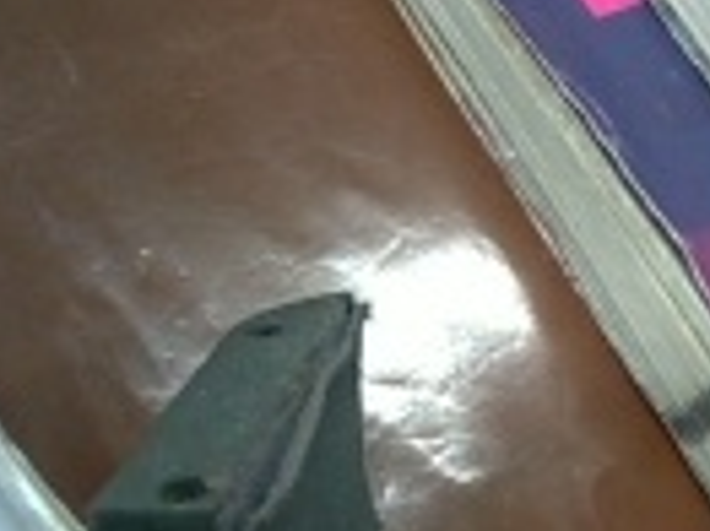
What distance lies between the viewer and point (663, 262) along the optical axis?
12.0 centimetres

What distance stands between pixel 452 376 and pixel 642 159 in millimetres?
32

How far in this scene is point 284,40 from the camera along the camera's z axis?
0.138 metres

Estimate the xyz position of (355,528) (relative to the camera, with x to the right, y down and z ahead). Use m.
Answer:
(0.000, 0.020, 0.092)

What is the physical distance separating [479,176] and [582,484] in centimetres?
3.8

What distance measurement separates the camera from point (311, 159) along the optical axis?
0.429 feet

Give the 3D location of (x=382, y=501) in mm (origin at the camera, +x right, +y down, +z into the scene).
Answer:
(3, 23, 114)

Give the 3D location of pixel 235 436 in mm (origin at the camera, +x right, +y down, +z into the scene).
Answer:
(-7, 11, 75)

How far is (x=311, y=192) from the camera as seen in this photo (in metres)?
0.129

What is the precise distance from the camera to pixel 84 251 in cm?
11.9

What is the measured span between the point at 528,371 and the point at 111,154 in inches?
1.89

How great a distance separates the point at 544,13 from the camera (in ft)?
0.438

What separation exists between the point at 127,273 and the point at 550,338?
0.144 feet

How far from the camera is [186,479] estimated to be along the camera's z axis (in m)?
0.071

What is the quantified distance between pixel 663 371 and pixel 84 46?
7.0cm

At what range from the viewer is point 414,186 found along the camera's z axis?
132mm

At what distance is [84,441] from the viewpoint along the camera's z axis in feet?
0.361
